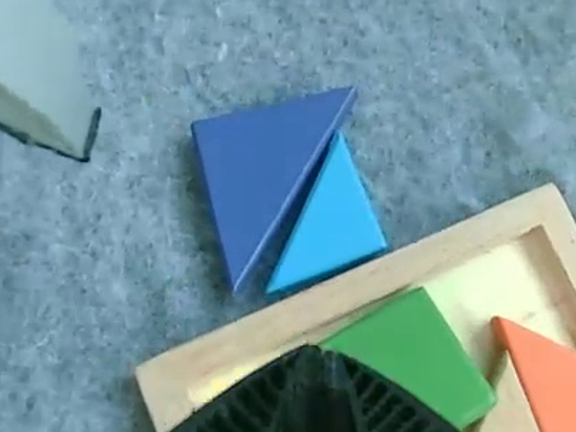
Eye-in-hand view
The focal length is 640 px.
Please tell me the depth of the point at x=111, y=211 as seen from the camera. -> 17.9 cm
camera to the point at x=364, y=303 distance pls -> 16.2 cm
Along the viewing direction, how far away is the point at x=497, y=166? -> 18.0 cm
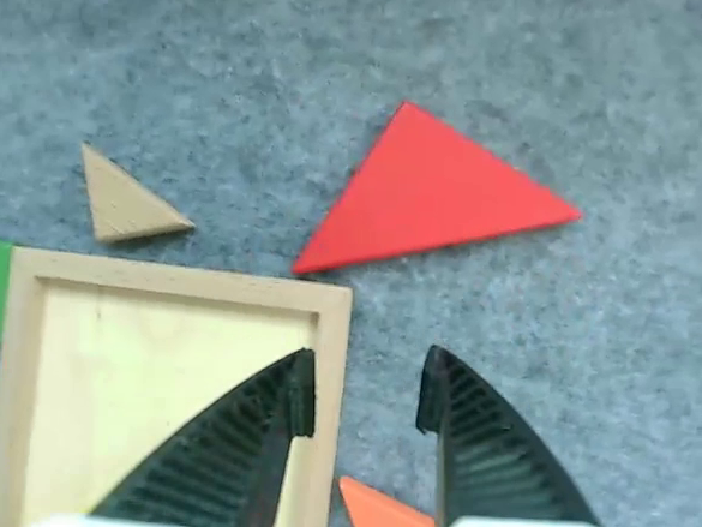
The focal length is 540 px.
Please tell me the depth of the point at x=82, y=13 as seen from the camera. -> 20.1 cm
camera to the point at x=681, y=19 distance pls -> 17.8 cm
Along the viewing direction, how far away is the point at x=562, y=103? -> 18.1 cm
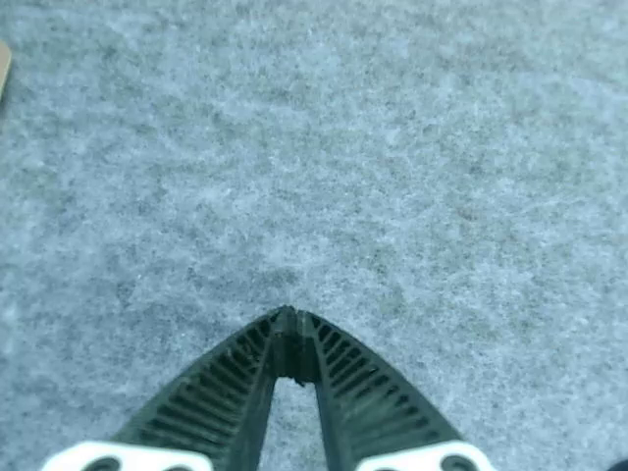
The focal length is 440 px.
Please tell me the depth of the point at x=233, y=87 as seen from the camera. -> 15.6 cm
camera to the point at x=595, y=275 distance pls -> 14.6 cm
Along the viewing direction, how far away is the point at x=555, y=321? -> 14.2 cm
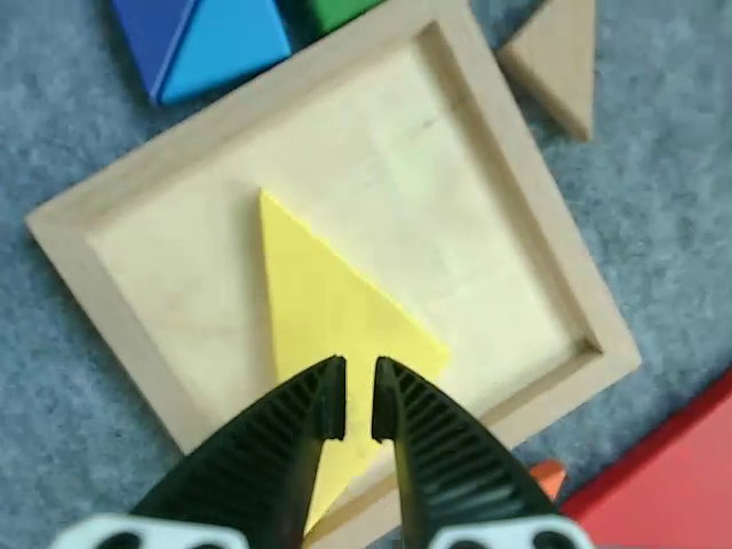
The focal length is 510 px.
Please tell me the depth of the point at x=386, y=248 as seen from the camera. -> 14.3 cm
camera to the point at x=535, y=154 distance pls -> 13.7 cm
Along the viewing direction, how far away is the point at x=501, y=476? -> 8.5 cm
